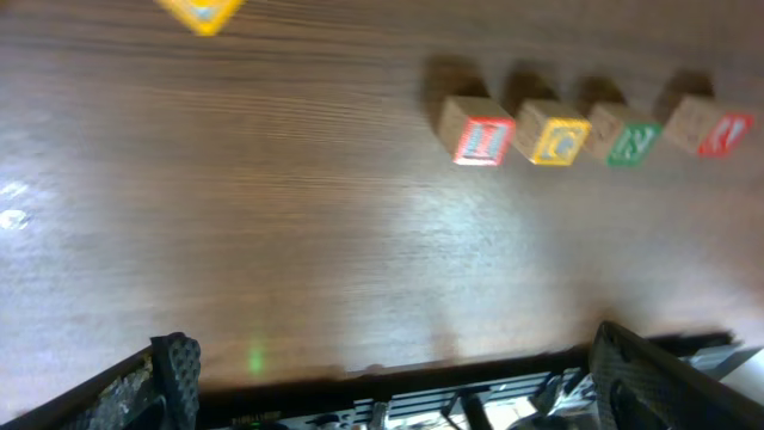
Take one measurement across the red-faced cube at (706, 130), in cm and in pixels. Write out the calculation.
Actual size ≈ 3.6 cm
Opposite edges: (697, 154), (717, 103)
Apparent size = √((717 − 697)² + (154 − 103)²) = 55 px
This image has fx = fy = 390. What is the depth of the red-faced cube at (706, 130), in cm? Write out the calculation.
Distance = focal length × actual size ÷ apparent size = 390 × 3.6 ÷ 55 = 25.5 cm
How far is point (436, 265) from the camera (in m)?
0.33
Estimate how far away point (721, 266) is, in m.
0.45
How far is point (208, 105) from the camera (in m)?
0.20
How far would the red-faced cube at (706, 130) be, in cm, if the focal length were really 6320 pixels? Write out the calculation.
Distance = focal length × actual size ÷ apparent size = 6320 × 3.6 ÷ 55 = 413.7 cm
